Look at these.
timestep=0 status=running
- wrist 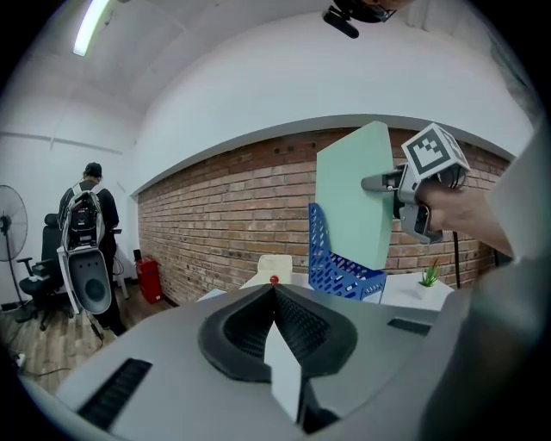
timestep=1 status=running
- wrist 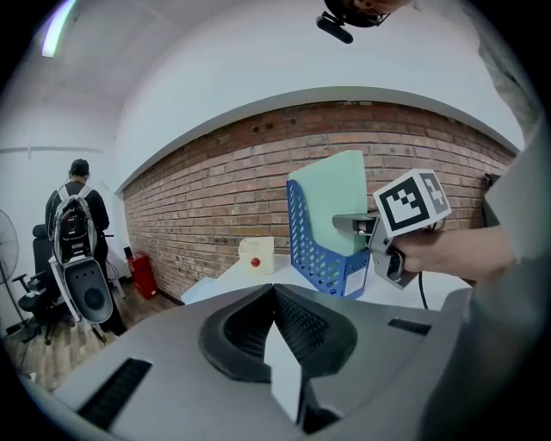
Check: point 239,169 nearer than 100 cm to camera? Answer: yep
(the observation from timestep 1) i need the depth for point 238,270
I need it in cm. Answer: ~46.6 cm
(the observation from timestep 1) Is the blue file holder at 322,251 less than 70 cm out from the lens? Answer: yep
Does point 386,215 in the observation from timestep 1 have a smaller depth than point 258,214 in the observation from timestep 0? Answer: yep
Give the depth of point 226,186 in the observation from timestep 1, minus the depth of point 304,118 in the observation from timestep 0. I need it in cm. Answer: 21.7 cm
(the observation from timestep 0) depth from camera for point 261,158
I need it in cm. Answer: ~69.0 cm
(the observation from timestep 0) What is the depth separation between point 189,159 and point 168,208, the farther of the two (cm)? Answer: ~30.3 cm
